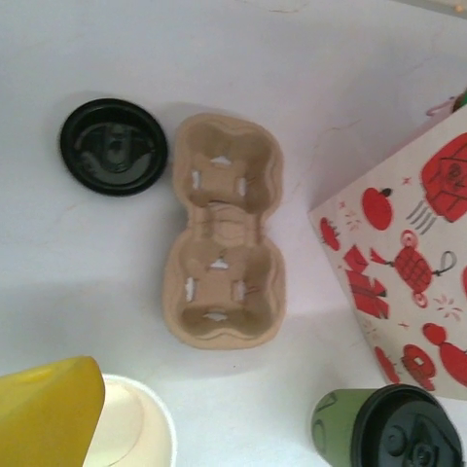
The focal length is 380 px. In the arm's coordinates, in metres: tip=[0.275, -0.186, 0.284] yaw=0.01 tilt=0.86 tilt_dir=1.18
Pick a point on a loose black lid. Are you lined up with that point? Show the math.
Loose black lid: pixel (114, 146)
Spot straight below the gripper: (165, 367)
Error right in the image ≈ -0.065 m
Error up in the image ≈ 0.195 m
Image right, in the arm's axes = (cos(yaw), sin(yaw)) = (cos(0.01), sin(0.01)) = (1.000, 0.010)
Image up, in the arm's axes = (-sin(yaw), cos(yaw)) = (-0.010, 1.000)
Move = error right × image right + error up × image up = -0.065 × (1.000, 0.010) + 0.195 × (-0.010, 1.000) = (-0.067, 0.194) m
Goal = tip + move = (0.275, -0.186) + (-0.067, 0.194) = (0.208, 0.008) m
Length of the move = √((-0.067)² + 0.194²) = 0.205 m
Lined up (within 0.02 m)? 0.205 ≥ 0.02, so no
